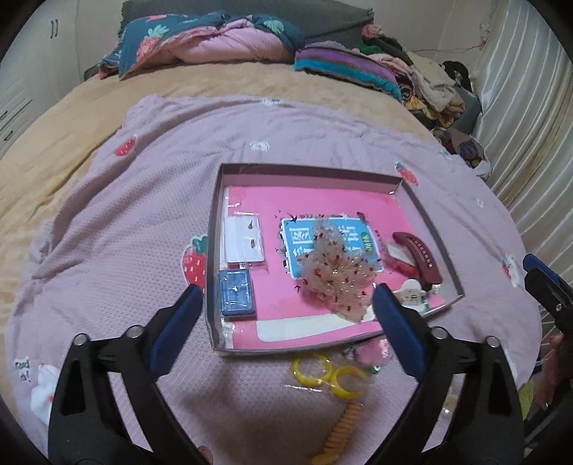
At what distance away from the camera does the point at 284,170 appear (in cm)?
30.4

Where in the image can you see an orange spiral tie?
(343, 429)

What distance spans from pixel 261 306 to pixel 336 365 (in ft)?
0.311

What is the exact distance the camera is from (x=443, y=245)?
0.262 meters

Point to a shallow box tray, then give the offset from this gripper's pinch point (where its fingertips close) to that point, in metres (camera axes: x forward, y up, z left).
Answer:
(307,171), offset (0.180, 0.117, -0.031)

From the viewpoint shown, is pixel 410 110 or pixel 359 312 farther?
pixel 410 110

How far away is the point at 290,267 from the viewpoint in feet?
0.786

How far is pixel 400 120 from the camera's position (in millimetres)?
691

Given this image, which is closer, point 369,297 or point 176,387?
point 176,387

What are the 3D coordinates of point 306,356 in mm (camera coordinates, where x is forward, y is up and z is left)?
(183, -122, -19)

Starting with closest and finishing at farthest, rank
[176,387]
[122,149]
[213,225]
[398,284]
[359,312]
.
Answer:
[176,387] < [359,312] < [213,225] < [398,284] < [122,149]

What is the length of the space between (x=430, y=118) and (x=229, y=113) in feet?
5.454

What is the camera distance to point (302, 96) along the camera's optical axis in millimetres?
612

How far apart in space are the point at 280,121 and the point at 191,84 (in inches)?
17.07

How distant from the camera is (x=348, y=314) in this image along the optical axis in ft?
0.673

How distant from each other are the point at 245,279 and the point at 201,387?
0.372ft

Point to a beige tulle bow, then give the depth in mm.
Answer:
(335, 271), 220 mm

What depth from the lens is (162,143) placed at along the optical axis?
33.2 cm

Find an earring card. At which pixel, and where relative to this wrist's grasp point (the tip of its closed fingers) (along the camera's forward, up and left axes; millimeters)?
[245, 237], offset (112, 24, 45)

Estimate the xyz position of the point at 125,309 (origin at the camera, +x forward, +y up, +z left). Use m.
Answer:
(0.172, -0.084, 0.165)

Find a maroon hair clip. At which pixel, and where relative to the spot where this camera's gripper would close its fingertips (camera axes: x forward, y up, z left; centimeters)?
(417, 252), offset (12.0, 0.3, -17.1)

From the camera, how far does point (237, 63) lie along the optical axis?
0.859 metres
